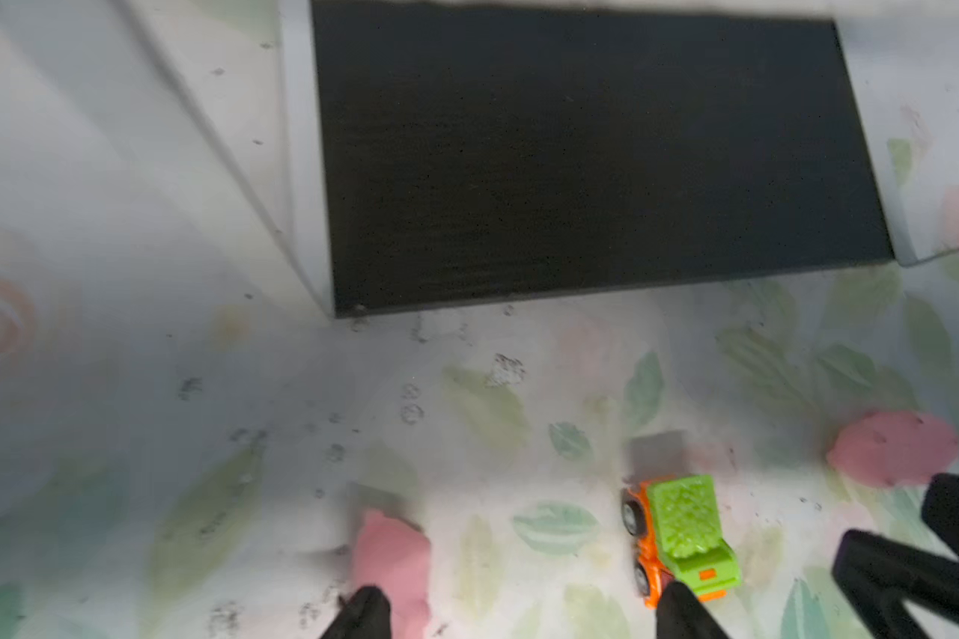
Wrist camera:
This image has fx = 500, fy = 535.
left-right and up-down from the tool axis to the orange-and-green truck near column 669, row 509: 2.2 inches to the right, 2.5 inches down
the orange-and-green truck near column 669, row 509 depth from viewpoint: 7.5 inches
